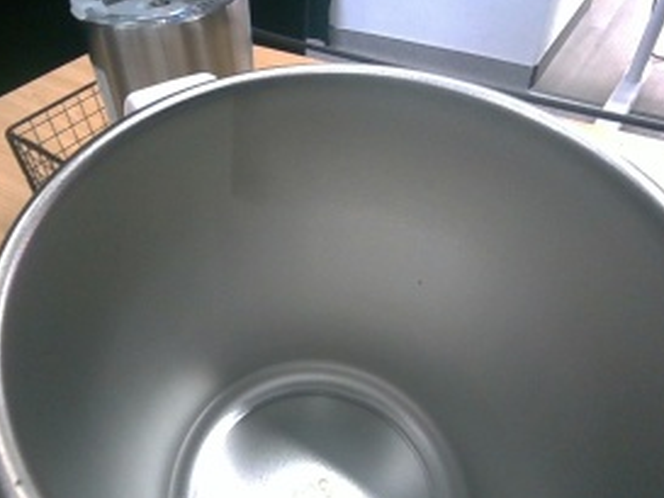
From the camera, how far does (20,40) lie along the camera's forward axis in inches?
36.05

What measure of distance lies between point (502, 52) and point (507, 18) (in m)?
0.111

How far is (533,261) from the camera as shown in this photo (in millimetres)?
99

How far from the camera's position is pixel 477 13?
1.723 metres

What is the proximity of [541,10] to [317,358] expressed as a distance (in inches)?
70.42

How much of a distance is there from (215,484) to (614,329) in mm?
82

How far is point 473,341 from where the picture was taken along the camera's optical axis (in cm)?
11.3

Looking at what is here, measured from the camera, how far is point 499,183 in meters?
0.099

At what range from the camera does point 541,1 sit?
5.309 ft

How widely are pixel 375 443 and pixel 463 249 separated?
5.0 centimetres

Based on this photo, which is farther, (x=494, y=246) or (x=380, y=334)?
(x=380, y=334)

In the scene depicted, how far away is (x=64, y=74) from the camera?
55.6 centimetres

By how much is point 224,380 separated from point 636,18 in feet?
8.307

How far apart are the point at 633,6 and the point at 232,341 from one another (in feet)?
8.699

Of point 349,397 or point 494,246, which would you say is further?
point 349,397

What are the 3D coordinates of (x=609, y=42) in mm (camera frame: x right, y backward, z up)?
(1003, -2004, 754)

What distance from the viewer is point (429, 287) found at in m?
0.117

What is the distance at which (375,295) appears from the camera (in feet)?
0.409

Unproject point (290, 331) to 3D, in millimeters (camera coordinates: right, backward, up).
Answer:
(-10, -131, -20)

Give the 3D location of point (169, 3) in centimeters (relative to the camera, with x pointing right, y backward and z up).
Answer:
(-7.9, -24.7, 11.9)
